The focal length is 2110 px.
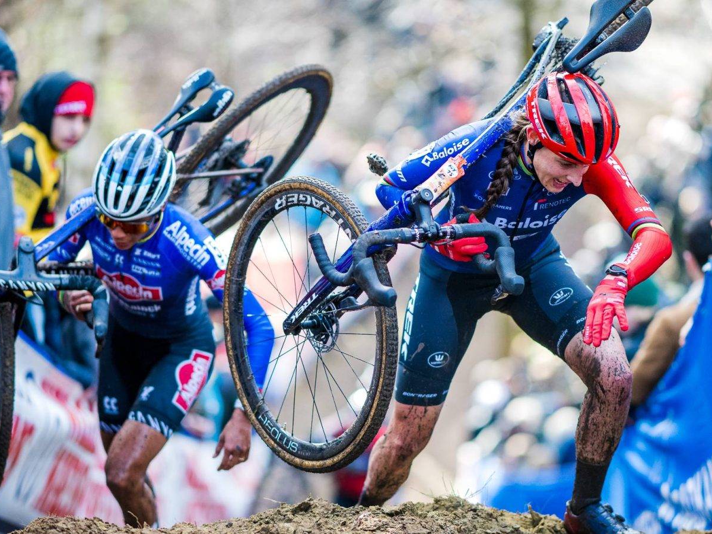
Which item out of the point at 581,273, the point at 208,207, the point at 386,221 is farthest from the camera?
the point at 581,273

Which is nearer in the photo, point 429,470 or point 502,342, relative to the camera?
point 429,470

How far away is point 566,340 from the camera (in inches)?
425

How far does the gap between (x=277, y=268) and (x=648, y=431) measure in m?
8.97

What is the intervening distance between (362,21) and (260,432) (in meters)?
56.1

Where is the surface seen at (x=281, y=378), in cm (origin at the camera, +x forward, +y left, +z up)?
(2493, 88, -132)

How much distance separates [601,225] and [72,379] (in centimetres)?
1593

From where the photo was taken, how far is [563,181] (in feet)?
33.4

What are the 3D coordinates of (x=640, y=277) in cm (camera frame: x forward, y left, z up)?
(999, -135, -5)

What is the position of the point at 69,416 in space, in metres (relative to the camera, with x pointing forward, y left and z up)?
(17.09, 2.32, -1.21)

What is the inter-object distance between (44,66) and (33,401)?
22.9m

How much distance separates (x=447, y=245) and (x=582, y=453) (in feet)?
4.16

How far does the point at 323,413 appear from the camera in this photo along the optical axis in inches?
1092

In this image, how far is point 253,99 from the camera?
548 inches

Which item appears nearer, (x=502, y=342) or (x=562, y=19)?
(x=562, y=19)

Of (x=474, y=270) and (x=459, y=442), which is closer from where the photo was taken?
(x=474, y=270)

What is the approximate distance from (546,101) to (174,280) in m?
3.73

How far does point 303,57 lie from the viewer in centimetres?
6609

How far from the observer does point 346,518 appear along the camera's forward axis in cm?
1085

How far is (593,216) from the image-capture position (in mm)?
43881

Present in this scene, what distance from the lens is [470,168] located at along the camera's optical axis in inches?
422

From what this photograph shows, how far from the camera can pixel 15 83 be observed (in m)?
18.0

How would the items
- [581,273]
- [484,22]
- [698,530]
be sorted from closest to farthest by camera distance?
[698,530] → [581,273] → [484,22]
